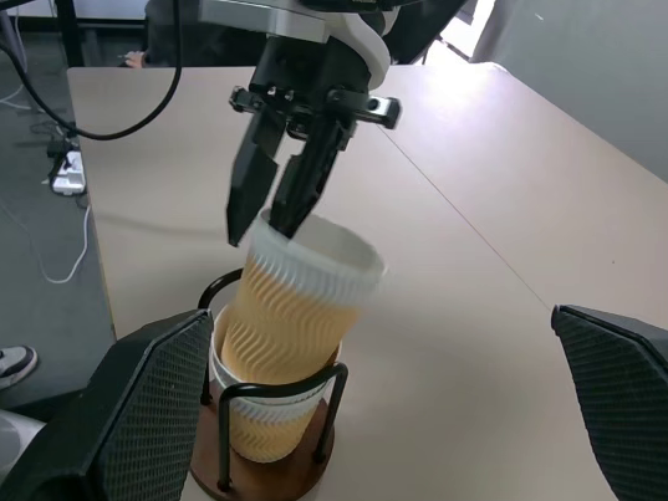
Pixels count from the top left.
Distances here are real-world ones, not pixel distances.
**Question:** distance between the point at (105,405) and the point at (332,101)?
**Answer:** About 186 mm apart.

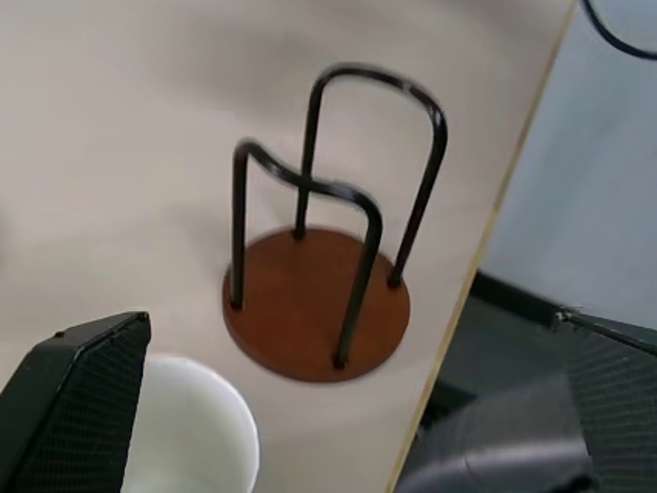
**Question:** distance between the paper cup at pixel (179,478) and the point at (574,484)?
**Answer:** About 321 mm apart.

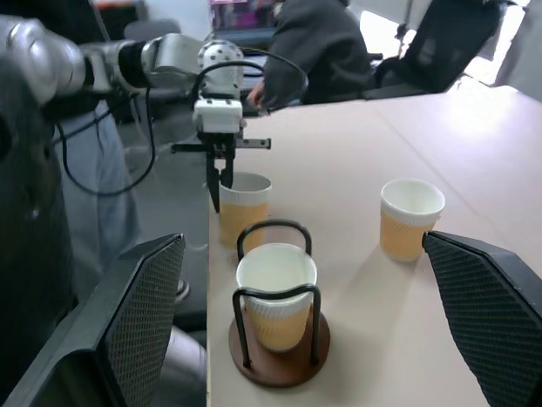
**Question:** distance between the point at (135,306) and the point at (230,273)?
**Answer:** About 364 mm apart.

